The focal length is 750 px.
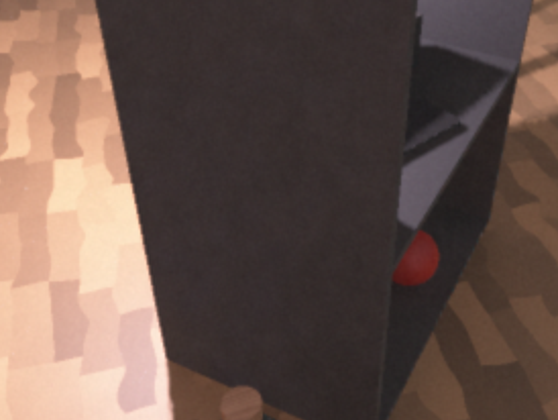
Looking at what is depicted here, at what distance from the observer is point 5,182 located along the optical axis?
1276mm

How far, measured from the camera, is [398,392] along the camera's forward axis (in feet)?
2.996

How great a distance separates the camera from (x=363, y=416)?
32.86 inches

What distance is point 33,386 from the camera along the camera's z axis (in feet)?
3.145

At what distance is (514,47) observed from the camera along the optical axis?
0.960 meters

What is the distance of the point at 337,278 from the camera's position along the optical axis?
71.8cm
